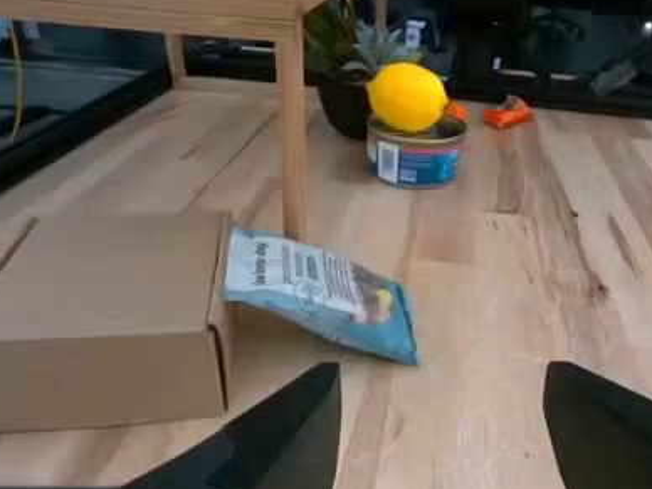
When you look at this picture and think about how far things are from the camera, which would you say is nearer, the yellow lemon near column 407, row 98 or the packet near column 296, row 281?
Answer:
the packet
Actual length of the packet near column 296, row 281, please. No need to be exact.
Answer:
about 4 inches
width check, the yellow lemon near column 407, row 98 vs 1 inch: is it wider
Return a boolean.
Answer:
true
